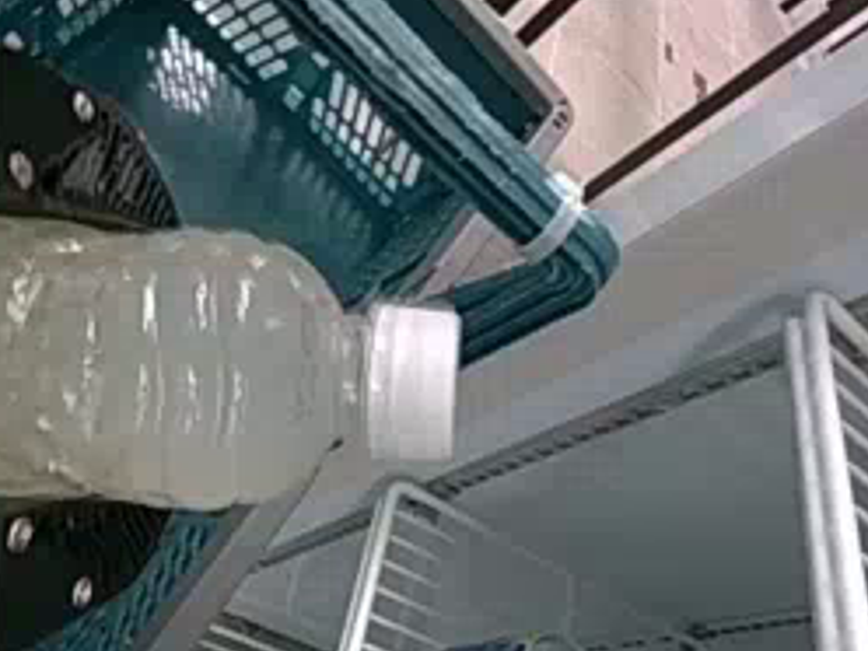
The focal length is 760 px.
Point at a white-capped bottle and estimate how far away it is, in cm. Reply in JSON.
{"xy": [197, 365], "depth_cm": 13.8}
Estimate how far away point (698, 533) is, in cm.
47.9
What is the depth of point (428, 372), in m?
0.151
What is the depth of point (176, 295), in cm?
13.9
